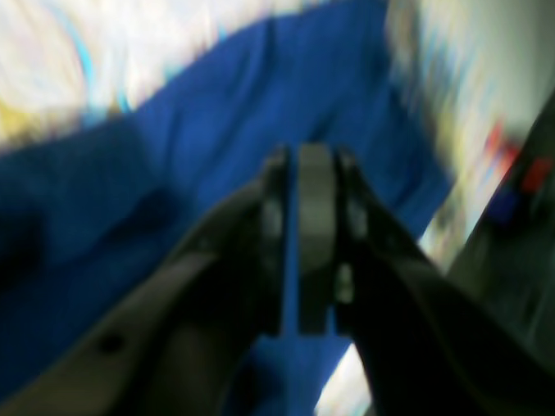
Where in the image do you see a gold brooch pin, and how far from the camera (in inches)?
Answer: not found
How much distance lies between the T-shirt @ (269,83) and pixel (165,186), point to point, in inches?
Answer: approximately 3.7in
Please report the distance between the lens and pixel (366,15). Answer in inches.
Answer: approximately 13.1in
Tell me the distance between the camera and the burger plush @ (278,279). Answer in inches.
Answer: not in this picture
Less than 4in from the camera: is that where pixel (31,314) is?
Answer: no
